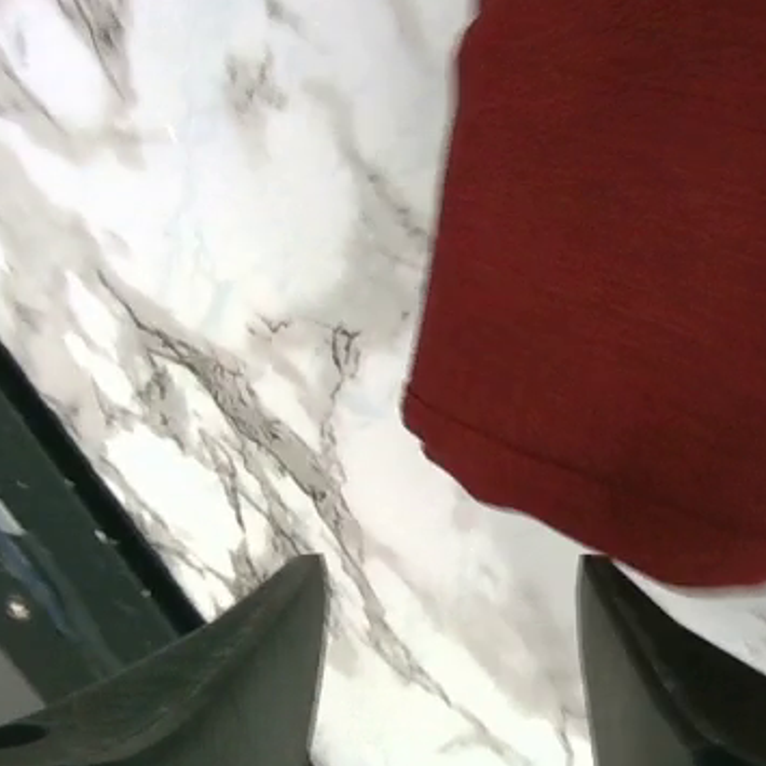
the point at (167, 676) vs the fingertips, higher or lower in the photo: lower
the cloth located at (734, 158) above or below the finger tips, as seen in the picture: above
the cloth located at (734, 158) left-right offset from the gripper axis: right by 0.046 m
